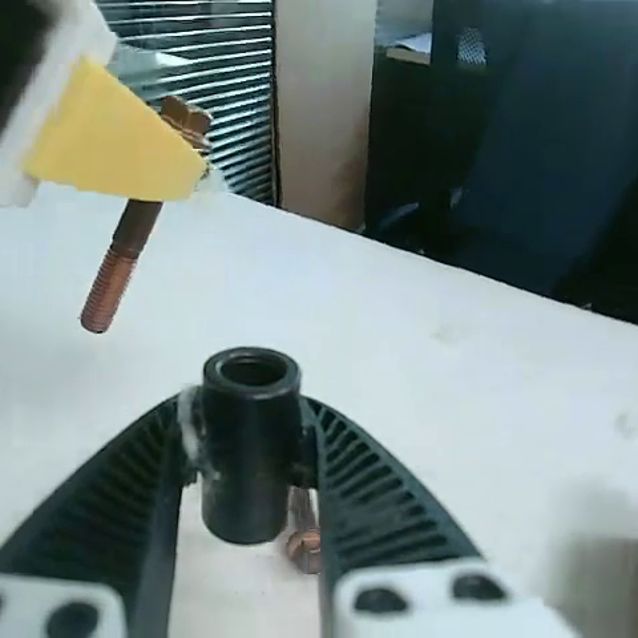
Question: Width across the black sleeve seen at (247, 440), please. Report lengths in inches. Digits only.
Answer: 1

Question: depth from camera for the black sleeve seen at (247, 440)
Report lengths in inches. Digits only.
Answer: 4

